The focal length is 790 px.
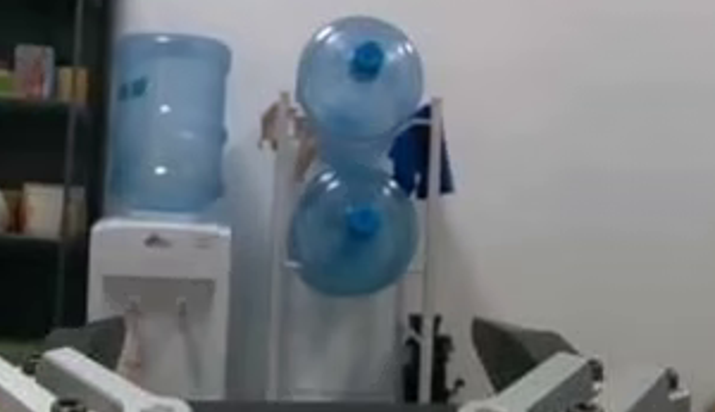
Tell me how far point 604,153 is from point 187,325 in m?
1.185

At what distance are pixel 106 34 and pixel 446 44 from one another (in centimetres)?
88.5

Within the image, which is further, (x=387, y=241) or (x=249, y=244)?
(x=249, y=244)

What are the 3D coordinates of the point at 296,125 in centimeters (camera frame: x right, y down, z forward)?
(-13.7, -17.7, 169.4)

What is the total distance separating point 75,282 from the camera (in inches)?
70.52

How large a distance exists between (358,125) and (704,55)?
108.9 centimetres

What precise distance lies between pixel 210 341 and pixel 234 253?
0.400 meters

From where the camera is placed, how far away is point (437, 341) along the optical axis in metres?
1.945

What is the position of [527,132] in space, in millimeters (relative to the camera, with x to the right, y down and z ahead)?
(437, -197, 2115)

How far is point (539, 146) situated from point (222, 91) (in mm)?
867

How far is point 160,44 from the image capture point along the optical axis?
1652 mm

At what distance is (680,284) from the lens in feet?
7.218

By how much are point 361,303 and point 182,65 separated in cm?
79.0

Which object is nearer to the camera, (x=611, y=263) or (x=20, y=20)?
(x=20, y=20)

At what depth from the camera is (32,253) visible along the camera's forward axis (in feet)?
6.147

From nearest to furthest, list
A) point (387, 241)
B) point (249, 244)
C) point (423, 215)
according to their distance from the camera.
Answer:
point (387, 241) < point (423, 215) < point (249, 244)

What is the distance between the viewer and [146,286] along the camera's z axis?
162.1 centimetres

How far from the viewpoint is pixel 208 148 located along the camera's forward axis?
1733 millimetres

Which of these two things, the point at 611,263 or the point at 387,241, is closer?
the point at 387,241

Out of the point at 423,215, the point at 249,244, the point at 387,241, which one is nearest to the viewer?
the point at 387,241

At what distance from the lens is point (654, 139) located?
216.1 cm

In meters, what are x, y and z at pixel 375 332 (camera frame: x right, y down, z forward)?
(0.037, 0.324, 2.084)

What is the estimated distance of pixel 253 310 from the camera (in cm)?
204.6
